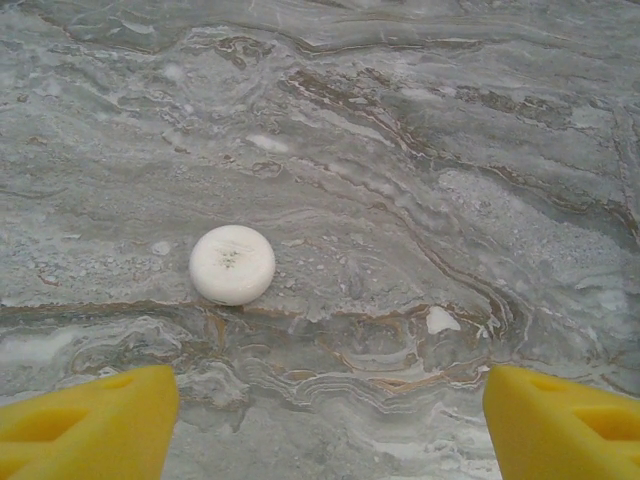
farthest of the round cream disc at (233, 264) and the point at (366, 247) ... The point at (366, 247).
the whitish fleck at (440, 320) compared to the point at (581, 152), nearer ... The whitish fleck at (440, 320).
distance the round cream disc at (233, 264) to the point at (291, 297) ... 41 millimeters.
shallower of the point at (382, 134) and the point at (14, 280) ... The point at (14, 280).
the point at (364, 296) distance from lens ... 246 millimeters.
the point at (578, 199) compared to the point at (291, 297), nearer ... The point at (291, 297).
